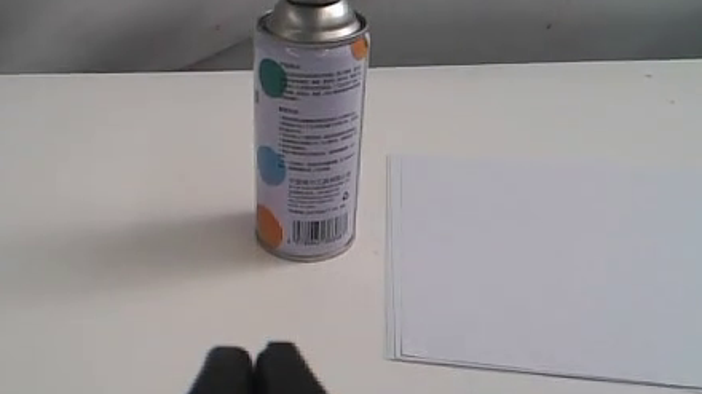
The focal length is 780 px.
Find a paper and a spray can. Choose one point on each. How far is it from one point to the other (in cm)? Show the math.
Paper: pixel (576, 273), depth ≈ 44.2 cm
Spray can: pixel (311, 139), depth ≈ 40.9 cm
Difference across the image ≈ 16.7 cm
Depth difference = 44.2 - 40.9 = 3.3 cm
Total distance = √(difference across the image² + depth difference²) = √(16.7² + 3.3²) = 17.0 cm
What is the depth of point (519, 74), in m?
0.68
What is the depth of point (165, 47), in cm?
78.7
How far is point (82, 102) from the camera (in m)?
0.65
